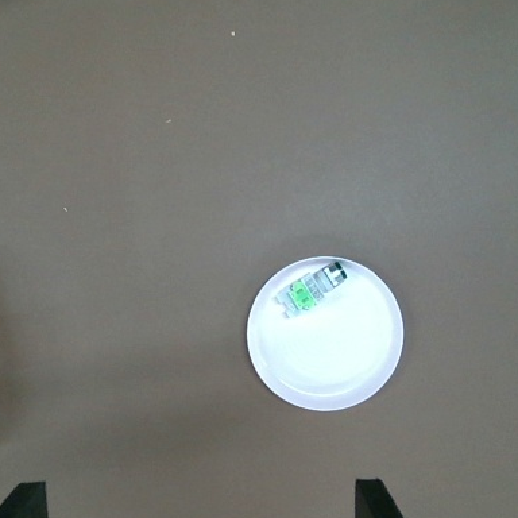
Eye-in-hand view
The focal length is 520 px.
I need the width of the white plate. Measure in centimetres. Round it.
18
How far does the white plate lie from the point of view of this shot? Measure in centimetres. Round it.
63
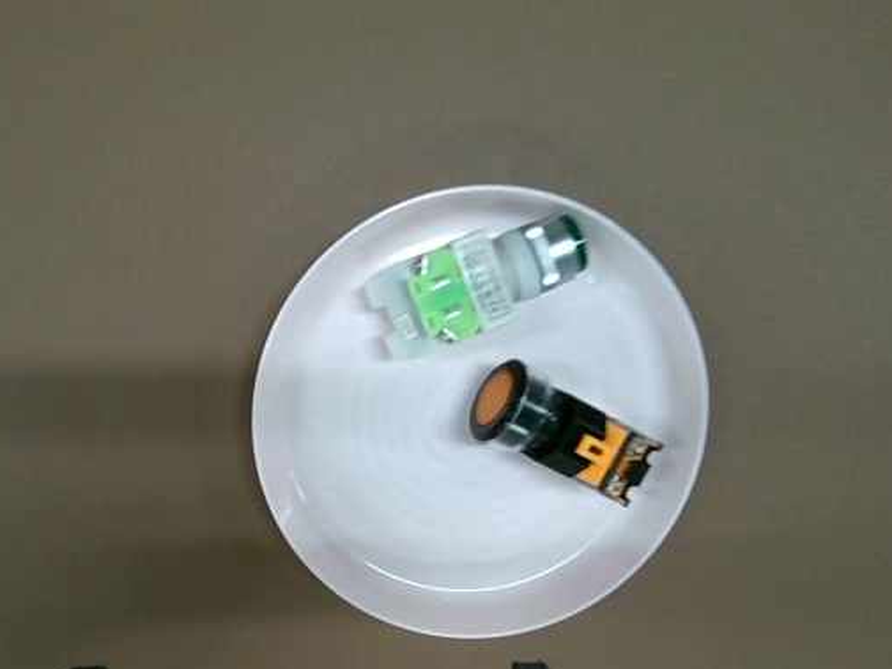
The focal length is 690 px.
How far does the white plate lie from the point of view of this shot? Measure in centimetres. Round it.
30
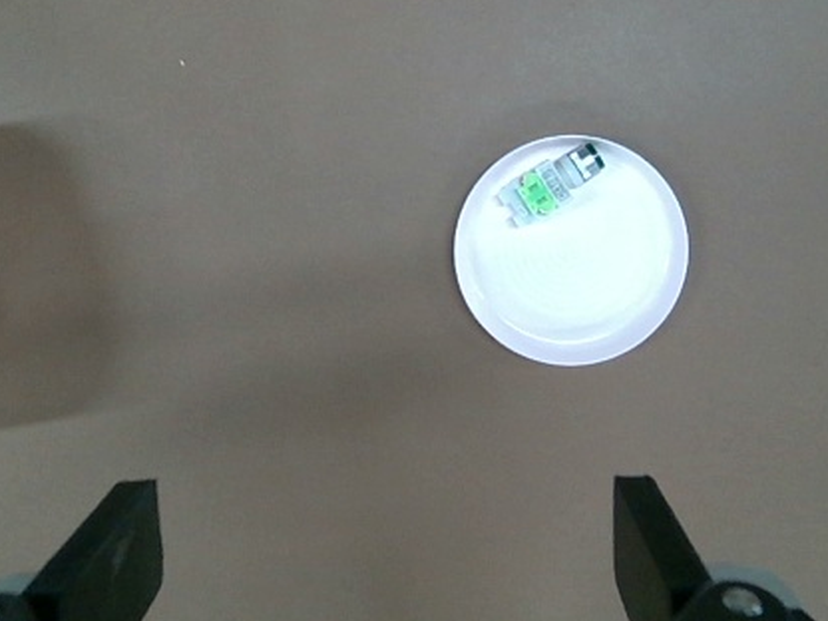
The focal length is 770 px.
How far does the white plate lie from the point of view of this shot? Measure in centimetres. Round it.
63
